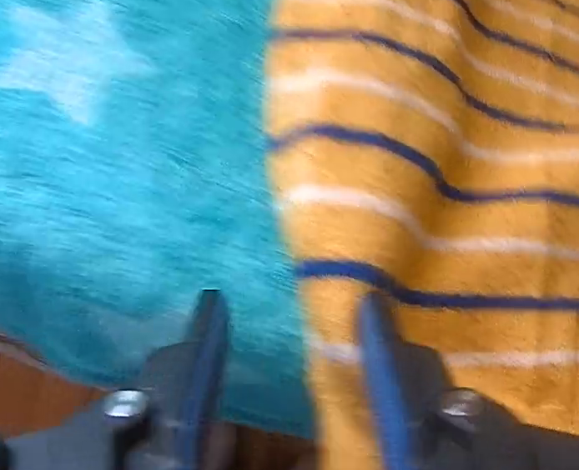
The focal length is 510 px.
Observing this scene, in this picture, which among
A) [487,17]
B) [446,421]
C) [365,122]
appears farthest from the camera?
[487,17]

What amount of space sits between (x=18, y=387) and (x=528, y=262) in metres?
0.91

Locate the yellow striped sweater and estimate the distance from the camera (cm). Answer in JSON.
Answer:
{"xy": [535, 112], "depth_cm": 19.0}

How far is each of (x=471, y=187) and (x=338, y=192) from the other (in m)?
0.06

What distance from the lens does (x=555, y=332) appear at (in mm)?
160

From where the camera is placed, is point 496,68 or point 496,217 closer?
point 496,217

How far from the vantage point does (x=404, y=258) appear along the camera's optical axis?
0.486ft

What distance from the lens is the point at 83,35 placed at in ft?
0.54

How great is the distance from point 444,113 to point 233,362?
10.7cm

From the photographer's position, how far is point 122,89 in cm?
16.2

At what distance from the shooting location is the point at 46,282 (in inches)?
5.89

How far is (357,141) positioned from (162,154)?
62mm

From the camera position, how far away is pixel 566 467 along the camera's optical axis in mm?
68

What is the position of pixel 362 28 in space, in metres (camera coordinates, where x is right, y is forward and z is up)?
(0.025, 0.165, 0.070)

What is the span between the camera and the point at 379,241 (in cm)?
14.2

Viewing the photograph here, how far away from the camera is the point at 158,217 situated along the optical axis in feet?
0.51

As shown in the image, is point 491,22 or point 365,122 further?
point 491,22

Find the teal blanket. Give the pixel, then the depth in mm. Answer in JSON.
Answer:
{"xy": [33, 78], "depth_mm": 156}

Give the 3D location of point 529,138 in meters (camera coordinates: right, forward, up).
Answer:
(0.094, 0.184, 0.036)
